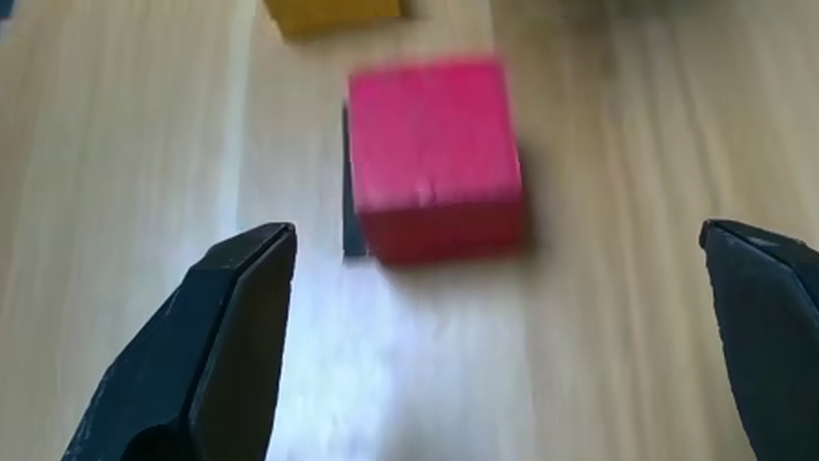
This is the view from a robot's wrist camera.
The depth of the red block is 17.2 centimeters.
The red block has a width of 3.9 centimeters.
